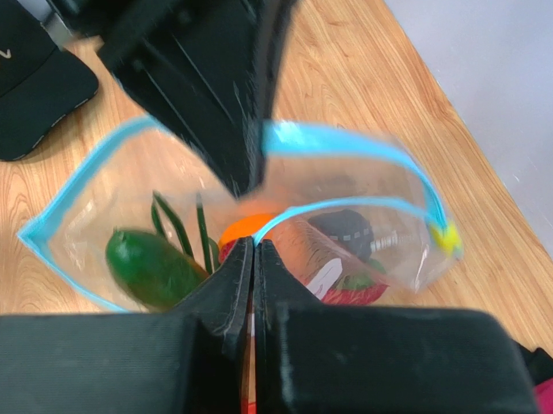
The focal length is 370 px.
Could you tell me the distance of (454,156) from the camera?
45.9 cm

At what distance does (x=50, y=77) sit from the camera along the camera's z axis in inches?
17.28

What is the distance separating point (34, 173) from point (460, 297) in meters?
0.50

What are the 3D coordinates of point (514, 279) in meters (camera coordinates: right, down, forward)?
(0.249, 0.077, 0.405)

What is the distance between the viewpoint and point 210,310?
0.08 m

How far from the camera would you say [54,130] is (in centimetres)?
44.6

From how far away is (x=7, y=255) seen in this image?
385 mm

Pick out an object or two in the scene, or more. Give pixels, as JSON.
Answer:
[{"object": "food", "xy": [148, 263]}]

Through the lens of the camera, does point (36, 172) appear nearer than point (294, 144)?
No

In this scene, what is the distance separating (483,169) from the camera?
45.3 cm

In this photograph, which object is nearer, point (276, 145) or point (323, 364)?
point (323, 364)

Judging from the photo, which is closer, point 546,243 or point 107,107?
point 546,243

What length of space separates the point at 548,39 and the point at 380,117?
175 millimetres

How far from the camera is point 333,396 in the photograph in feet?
0.10

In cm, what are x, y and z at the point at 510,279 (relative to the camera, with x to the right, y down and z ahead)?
(24.5, 7.6, 40.5)

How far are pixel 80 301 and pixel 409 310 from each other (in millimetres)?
410

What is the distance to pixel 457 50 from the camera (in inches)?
17.80

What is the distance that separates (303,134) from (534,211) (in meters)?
0.37
